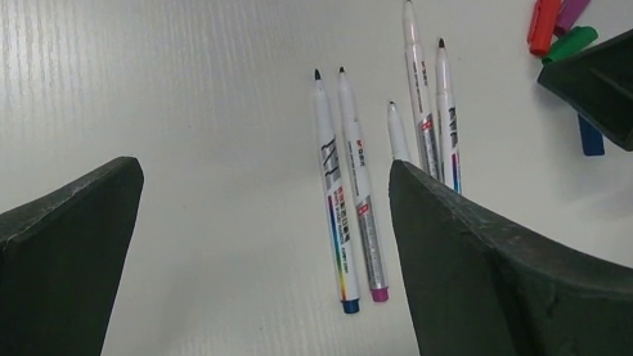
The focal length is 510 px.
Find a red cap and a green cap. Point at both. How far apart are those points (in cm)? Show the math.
Red cap: pixel (546, 10), depth ≈ 32.4 cm
Green cap: pixel (580, 37), depth ≈ 32.6 cm
Offset across the image ≈ 3.0 cm
Depth offset = 32.6 − 32.4 = 0.2 cm
Total distance = √(offset across the image² + depth offset²) = √(3.0² + 0.2²) = 3.0 cm
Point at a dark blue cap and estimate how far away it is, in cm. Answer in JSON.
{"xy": [591, 152], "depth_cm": 32.1}
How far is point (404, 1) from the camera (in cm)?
31.1
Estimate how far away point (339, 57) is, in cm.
29.5
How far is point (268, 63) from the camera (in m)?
0.285
